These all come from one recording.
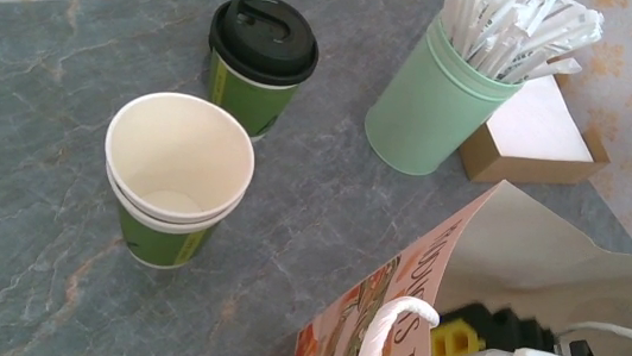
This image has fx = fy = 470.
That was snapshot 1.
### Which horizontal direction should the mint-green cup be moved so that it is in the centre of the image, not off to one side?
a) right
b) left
b

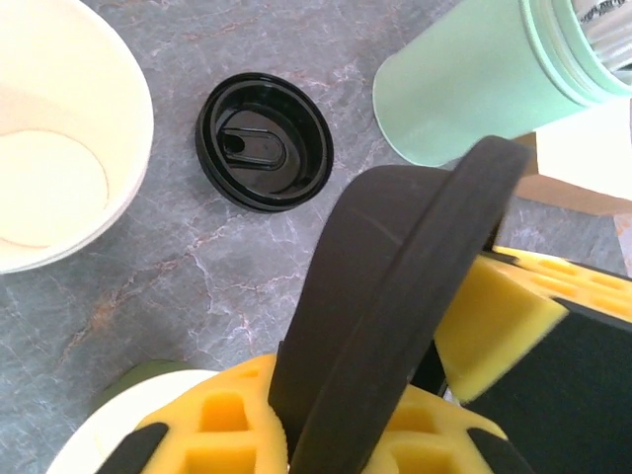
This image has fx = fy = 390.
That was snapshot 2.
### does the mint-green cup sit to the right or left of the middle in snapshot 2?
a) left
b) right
b

